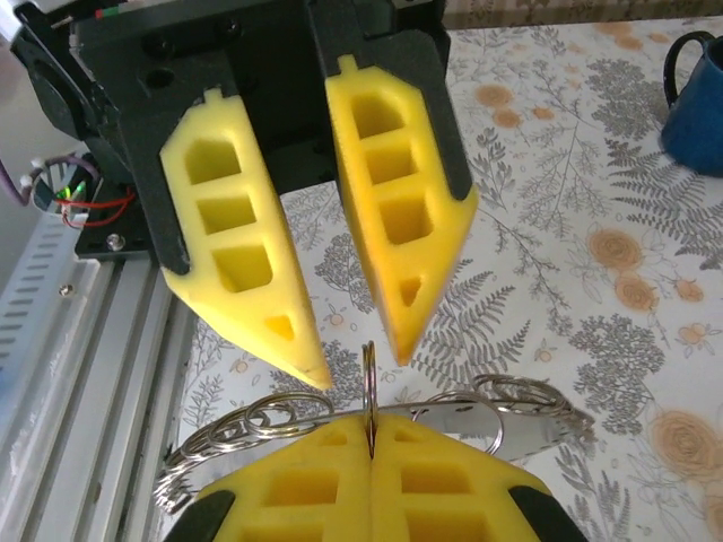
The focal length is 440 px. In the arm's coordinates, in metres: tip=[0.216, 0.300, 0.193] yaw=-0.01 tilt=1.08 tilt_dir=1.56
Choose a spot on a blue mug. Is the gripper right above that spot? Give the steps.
Blue mug: pixel (691, 138)
Going straight down, the gripper lands at: (369, 533)
Gap right in the image ≈ 0.281 m
Gap up in the image ≈ 0.284 m
Image right, in the arm's axes = (cos(yaw), sin(yaw)) = (cos(-0.01), sin(-0.01)) = (1.000, -0.010)
Image up, in the arm's axes = (-sin(yaw), cos(yaw)) = (0.010, 1.000)
Move = gap right * image right + gap up * image up = 0.281 * (1.000, -0.010) + 0.284 * (0.010, 1.000) = (0.284, 0.281) m
Goal = tip + move = (0.216, 0.300) + (0.284, 0.281) = (0.500, 0.581) m
Distance to move = sqrt(0.284^2 + 0.281^2) = 0.400 m
Lined up (within 0.02 m)? 0.400 >= 0.02, so no
